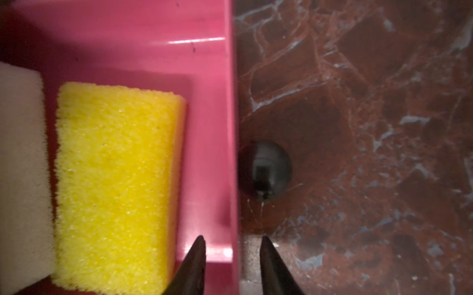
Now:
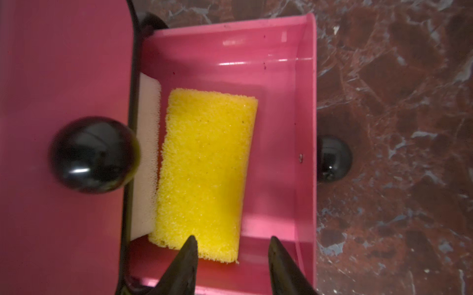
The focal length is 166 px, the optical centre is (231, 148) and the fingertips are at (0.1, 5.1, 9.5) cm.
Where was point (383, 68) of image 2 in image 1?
[367, 37]
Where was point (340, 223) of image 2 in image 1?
[318, 232]
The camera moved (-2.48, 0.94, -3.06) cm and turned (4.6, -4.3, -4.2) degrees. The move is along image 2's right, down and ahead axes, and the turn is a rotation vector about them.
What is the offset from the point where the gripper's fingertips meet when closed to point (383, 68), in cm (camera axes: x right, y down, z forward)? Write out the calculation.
Match in image 1: (367, 37)
Lens distortion: small
With the camera's turn undone = (367, 37) rotated by (-4.6, 4.3, 4.2) degrees = (389, 59)
Shift in y = 59 - 68 = -9 px, too small to triangulate
Depth ≈ 12.8 cm
Right of the camera ≈ 11.8 cm
Down from the camera ≈ -5.8 cm
Offset = (right, down, depth) - fingertips = (11.8, -5.8, 12.8) - (0.1, 5.1, 9.5) = (11.7, -10.9, 3.3) cm
Would the fingertips close on that exact spot? no
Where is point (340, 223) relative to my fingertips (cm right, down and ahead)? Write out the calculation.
Match in image 1: (318, 232)
Lens distortion: small
With the camera's turn undone = (318, 232) rotated by (-4.6, 4.3, 4.2) degrees = (332, 261)
Shift in y = 261 - 223 = 38 px
Pixels from centre = 261 - 148 = 113 px
Depth = (focal length * move down - pixels from centre * move ahead) / shift = (166 * 0.94 - 113 * (-3.06)) / 38 = (156.04 - (-345.78)) / 38 = 501.82 / 38 = 13.2 cm
Right of the camera ≈ 8.7 cm
Down from the camera ≈ 5.6 cm
Offset = (right, down, depth) - fingertips = (8.7, 5.6, 13.2) - (0.1, 5.1, 9.5) = (8.6, 0.5, 3.7) cm
Would the fingertips close on that exact spot? no
